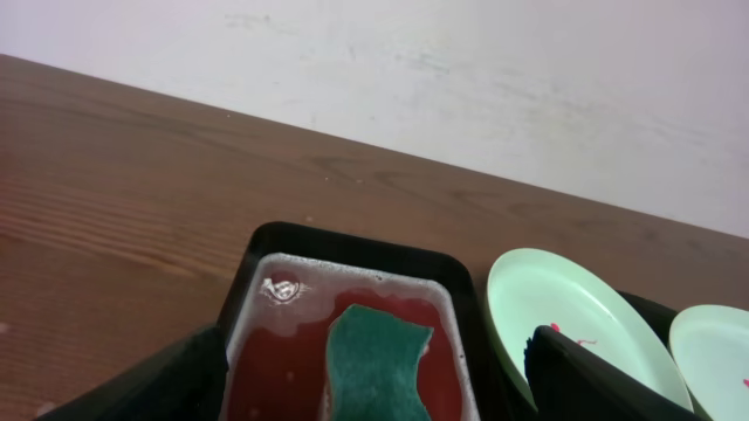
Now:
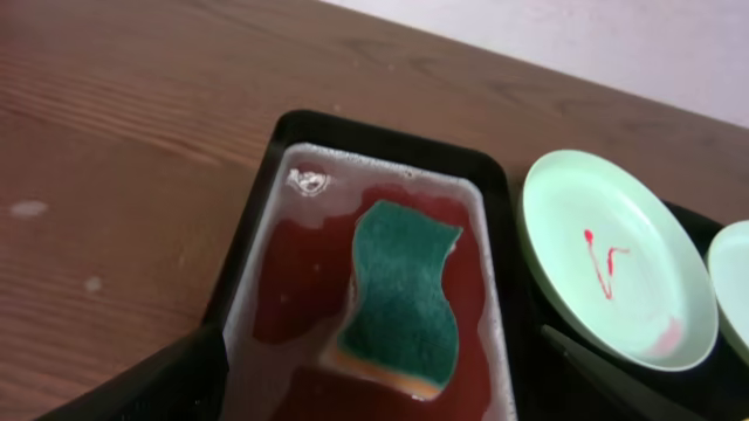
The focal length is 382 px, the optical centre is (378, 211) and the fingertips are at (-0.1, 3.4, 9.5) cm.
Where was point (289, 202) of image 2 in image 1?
[263, 311]
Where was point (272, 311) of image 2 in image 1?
out of view
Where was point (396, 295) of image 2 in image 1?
[371, 402]
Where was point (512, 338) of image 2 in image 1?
out of view
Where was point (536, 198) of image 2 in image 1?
[500, 294]
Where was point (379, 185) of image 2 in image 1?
[351, 290]
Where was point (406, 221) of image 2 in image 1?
[378, 324]
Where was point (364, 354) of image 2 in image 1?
out of view
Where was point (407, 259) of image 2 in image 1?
[381, 362]
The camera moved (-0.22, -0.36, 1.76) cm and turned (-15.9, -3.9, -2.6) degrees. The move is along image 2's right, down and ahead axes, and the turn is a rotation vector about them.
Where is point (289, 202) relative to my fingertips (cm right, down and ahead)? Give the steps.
Same point in image 1: (263, 311)
Lens distortion: small
Corrected for the turn = (263, 311) rotated by (15.9, 3.9, 2.6) degrees = (292, 198)
Parallax in y = 198 - 202 = -4 px, too small to triangulate
Depth by eye ≈ 28.1 cm
Right of the camera = (x - centre x) · depth / focal length = (289 - 378) · 28.1 / 382 = -6.5 cm
Down from the camera = (y - centre y) · depth / focal length = (202 - 211) · 28.1 / 382 = -0.7 cm
Offset = (right, down, depth) - fingertips = (-6.5, -0.7, 28.1) - (-0.1, 3.4, 9.5) = (-6.4, -4.1, 18.6) cm
Between the fingers? no
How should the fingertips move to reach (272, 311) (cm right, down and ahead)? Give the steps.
Same point in image 1: out of view, so can't triangulate
Depth by eye ≈ 22.8 cm
Right of the camera = (x - centre x) · depth / focal length = (272 - 378) · 22.8 / 382 = -6.3 cm
Down from the camera = (y - centre y) · depth / focal length = (311 - 211) · 22.8 / 382 = 6.0 cm
Offset = (right, down, depth) - fingertips = (-6.3, 6.0, 22.8) - (-0.1, 3.4, 9.5) = (-6.2, 2.6, 13.3) cm
Between the fingers? no
